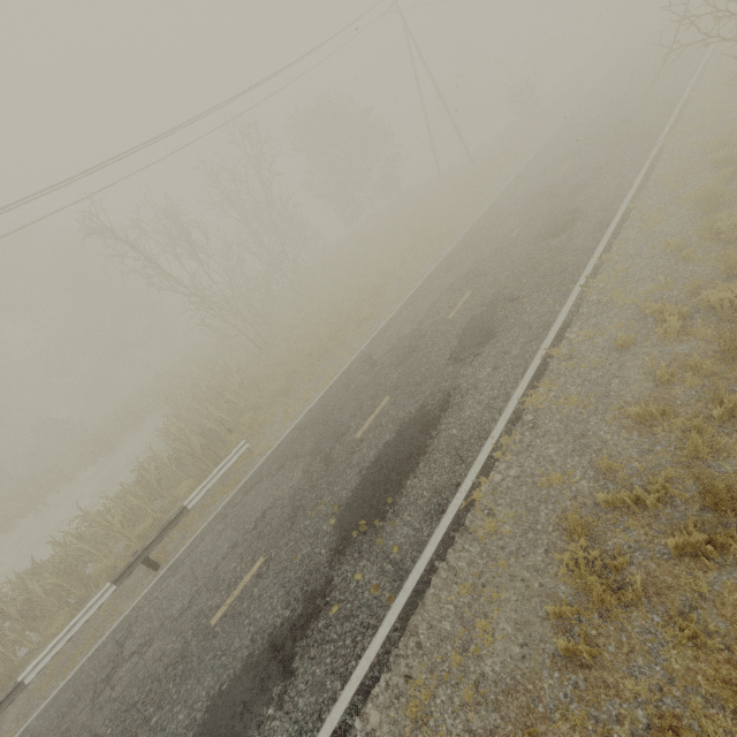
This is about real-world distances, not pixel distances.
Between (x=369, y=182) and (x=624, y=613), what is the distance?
114 feet

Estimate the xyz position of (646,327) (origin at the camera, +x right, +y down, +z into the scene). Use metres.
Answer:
(5.82, -0.86, 7.71)

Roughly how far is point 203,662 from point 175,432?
33.0 feet

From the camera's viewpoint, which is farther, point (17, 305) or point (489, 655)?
point (17, 305)

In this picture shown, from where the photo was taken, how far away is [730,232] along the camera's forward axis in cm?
807

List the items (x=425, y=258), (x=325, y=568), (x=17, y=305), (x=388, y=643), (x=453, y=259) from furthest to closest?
(x=17, y=305) → (x=425, y=258) → (x=453, y=259) → (x=325, y=568) → (x=388, y=643)

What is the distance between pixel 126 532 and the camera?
1241 centimetres

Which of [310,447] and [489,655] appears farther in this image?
[310,447]

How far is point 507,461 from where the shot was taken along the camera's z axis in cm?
708

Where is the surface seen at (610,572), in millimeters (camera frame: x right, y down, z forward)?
(3235, 2728, 4918)

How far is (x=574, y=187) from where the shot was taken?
14711 mm

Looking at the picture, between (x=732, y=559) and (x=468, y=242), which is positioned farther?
(x=468, y=242)

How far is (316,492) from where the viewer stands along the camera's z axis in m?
9.09

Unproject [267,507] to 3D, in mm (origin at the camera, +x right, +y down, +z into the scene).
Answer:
(-2668, 3674, 9758)

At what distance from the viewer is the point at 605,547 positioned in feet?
17.0

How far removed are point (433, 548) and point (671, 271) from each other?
8286 millimetres

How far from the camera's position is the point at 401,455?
8477mm

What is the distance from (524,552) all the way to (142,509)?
46.0 ft

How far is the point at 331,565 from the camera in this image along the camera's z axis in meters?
7.21

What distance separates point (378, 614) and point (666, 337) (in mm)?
7444

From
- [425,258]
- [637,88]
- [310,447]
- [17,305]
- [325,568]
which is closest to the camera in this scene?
[325,568]
